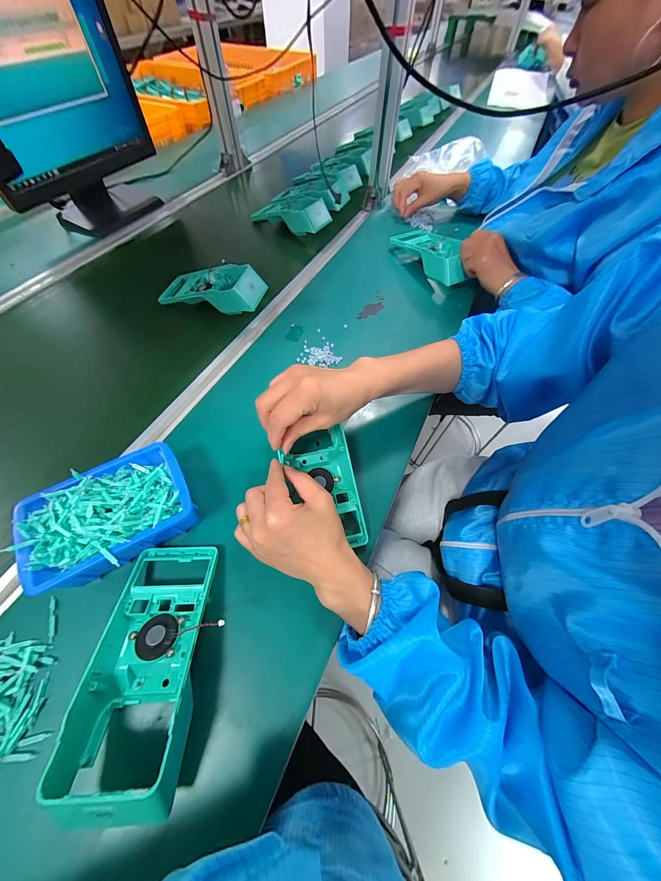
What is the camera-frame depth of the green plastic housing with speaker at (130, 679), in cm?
24.2
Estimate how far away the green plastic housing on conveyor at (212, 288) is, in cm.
50.7
